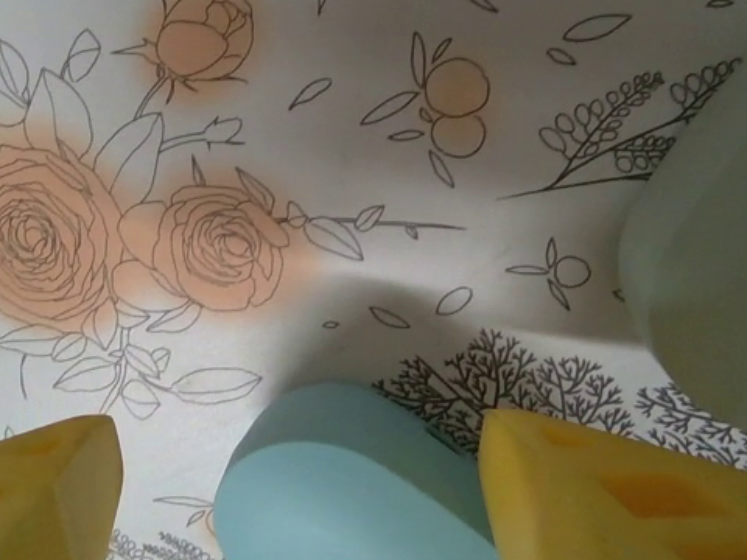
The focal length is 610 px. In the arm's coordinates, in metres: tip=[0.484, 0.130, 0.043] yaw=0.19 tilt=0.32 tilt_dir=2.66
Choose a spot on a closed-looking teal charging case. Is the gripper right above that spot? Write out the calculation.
Closed-looking teal charging case: pixel (341, 490)
Going straight down, the gripper lands at: (311, 411)
Offset right in the image ≈ 0.007 m
Offset up in the image ≈ -0.008 m
Image right, in the arm's axes = (cos(yaw), sin(yaw)) = (cos(0.19), sin(0.19)) = (0.982, 0.189)
Image up, in the arm's axes = (-sin(yaw), cos(yaw)) = (-0.189, 0.982)
Move = offset right × image right + offset up × image up = 0.007 × (0.982, 0.189) + (-0.008) × (-0.189, 0.982) = (0.008, -0.007) m
New position = tip + move = (0.484, 0.130) + (0.008, -0.007) = (0.492, 0.123) m
Length of the move = √(0.008² + (-0.007)²) = 0.011 m
Lined up (within 0.02 m)? 0.011 < 0.02, so yes
